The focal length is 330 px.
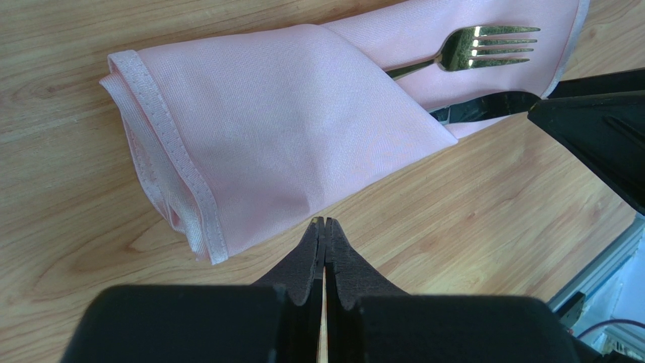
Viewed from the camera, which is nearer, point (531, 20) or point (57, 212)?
point (57, 212)

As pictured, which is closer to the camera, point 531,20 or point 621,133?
point 621,133

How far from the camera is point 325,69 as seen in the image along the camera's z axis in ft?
0.444

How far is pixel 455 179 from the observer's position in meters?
0.246

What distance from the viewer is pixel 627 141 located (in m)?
0.168

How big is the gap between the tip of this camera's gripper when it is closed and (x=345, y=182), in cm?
2.5

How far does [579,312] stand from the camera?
1.764 ft

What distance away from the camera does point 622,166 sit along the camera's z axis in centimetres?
17.4

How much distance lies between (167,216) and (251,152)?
44 millimetres

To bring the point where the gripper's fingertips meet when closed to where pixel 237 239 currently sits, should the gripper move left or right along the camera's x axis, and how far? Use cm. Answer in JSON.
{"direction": "left", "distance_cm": 3.8}

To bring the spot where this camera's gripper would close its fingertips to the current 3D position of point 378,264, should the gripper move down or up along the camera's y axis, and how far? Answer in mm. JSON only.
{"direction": "down", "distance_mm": 38}

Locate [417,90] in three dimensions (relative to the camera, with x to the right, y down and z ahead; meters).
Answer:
(0.049, -0.052, 0.179)

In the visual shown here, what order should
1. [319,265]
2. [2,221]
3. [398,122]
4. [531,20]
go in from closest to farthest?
[319,265] < [2,221] < [398,122] < [531,20]

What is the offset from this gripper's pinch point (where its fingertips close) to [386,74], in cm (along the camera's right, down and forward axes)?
(2.8, -7.0, 0.1)

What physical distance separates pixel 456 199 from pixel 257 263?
163mm

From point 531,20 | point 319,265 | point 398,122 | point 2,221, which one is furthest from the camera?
point 531,20

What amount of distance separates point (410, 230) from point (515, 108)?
10.6 centimetres

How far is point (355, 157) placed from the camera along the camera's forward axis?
6.20 inches

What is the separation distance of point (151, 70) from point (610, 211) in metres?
0.598

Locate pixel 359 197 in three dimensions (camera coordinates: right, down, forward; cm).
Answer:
(2.0, 0.8, 20.2)

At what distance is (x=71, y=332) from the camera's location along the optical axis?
0.464 feet

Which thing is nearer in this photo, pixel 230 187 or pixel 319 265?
pixel 319 265

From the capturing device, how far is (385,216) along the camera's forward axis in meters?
0.220

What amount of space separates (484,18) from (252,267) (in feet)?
0.616

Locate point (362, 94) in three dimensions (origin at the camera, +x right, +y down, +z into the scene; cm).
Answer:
(1.6, -4.1, 14.7)

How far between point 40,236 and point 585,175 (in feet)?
1.577

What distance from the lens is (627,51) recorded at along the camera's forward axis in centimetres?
31.5
